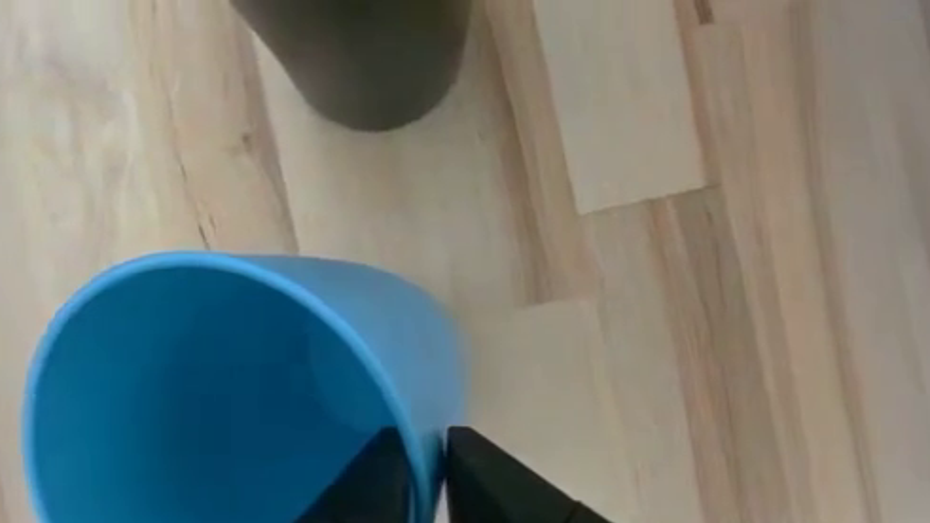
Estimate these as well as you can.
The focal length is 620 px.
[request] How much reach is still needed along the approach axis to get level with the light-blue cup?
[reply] Around 3.5 centimetres to go.
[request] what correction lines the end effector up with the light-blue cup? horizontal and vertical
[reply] I'd say 4.5 centimetres left and 0.1 centimetres up.
